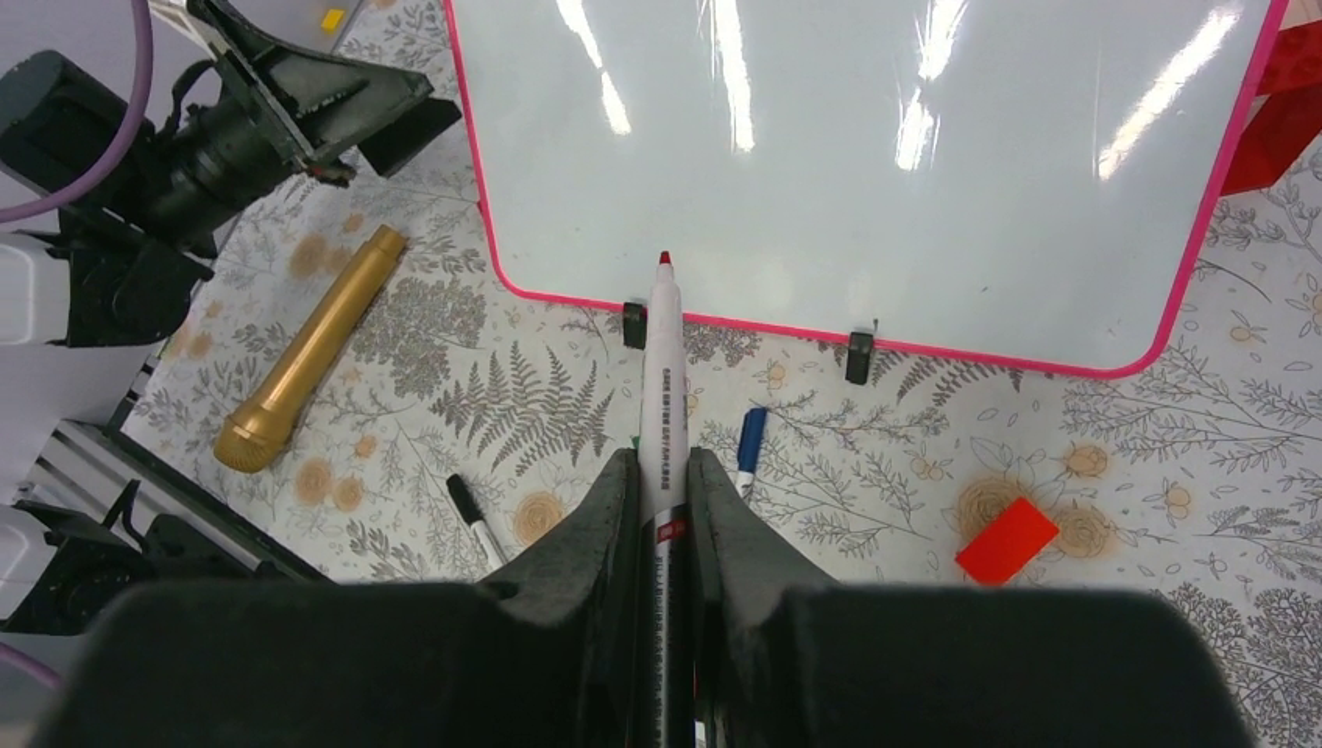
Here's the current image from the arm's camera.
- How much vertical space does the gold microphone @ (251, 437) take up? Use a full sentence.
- The gold microphone @ (251, 437) stands 1.7in high.
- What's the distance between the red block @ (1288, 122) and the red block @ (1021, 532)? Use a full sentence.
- As the crow flies, the red block @ (1288, 122) to the red block @ (1021, 532) is 10.0in.
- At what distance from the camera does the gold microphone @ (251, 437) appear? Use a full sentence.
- From the viewpoint of this photo, the gold microphone @ (251, 437) is 21.0in away.
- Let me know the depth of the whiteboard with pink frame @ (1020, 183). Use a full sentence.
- The range from the camera to the whiteboard with pink frame @ (1020, 183) is 13.0in.
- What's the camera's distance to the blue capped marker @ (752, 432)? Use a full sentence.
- The distance from the camera to the blue capped marker @ (752, 432) is 17.0in.
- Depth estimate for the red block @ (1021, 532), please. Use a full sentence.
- In camera coordinates, the red block @ (1021, 532) has a depth of 14.2in.
